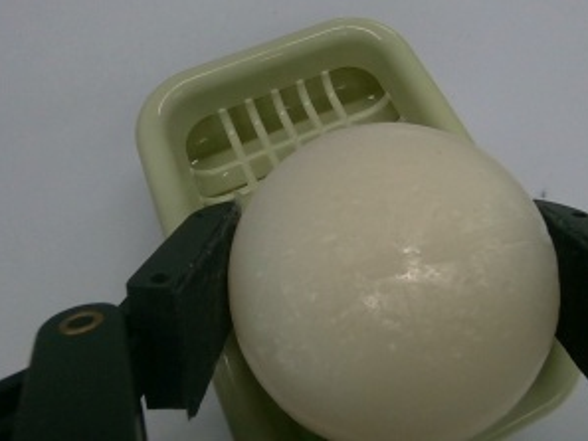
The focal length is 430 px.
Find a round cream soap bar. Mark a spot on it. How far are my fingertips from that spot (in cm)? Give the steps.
Where the fingertips would meet: at (375, 232), depth ≈ 11.4 cm
Round cream soap bar: at (394, 289), depth ≈ 7.0 cm
Ahead = object depth - fingertip depth = 7.0 - 11.4 = -4.4 cm
Right of the fingertips ≈ 0.0 cm
Down from the fingertips ≈ 0.7 cm
Total distance = √(ahead² + right² + down²) = √((-4.4)² + 0.0² + 0.7²) = 4.5 cm
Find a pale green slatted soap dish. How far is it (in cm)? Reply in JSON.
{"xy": [333, 78], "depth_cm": 14.1}
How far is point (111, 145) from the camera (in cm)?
15.3
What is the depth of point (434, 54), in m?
0.168
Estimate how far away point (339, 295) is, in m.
0.071
